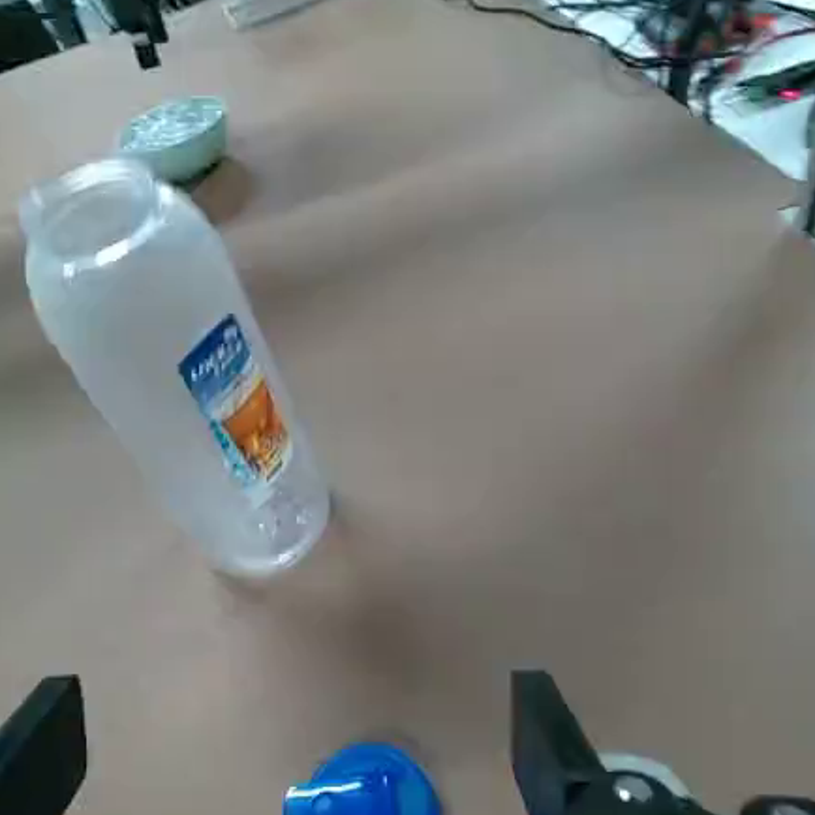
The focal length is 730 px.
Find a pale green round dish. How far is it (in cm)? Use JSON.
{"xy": [177, 138], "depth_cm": 79.4}
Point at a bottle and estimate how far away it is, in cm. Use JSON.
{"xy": [136, 288], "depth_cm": 29.7}
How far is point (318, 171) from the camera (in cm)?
77.5
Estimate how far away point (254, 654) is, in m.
0.410
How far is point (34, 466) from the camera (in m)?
0.564
